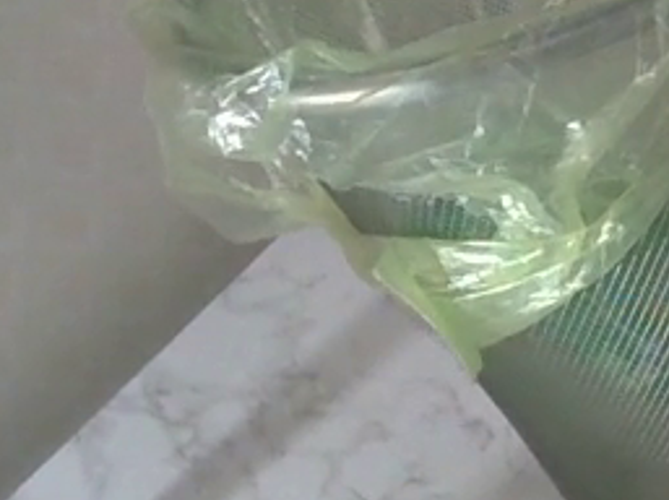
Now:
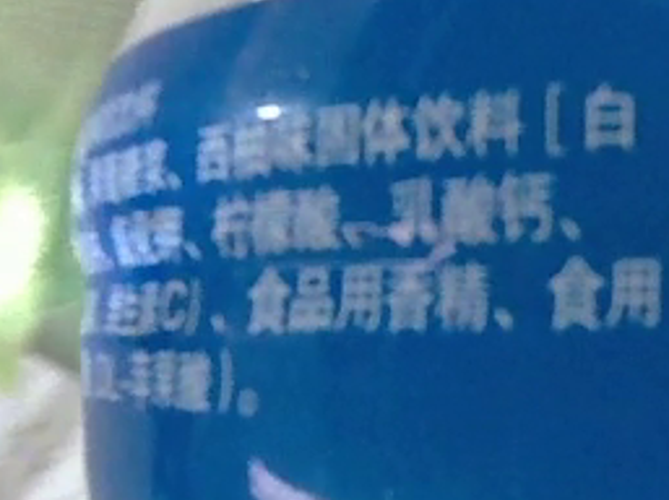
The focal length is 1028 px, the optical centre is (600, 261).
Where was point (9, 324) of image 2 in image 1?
[513, 324]
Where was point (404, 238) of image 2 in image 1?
out of view
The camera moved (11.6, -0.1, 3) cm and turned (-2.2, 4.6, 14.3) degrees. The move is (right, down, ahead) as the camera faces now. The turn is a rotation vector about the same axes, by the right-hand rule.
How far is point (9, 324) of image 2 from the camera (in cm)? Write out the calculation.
In image 1: (513, 324)
Lens distortion: too large to triangulate
Depth by eye: about 27.9 cm
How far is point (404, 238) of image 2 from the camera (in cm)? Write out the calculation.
In image 1: out of view, so can't triangulate
Depth by eye: about 5.4 cm
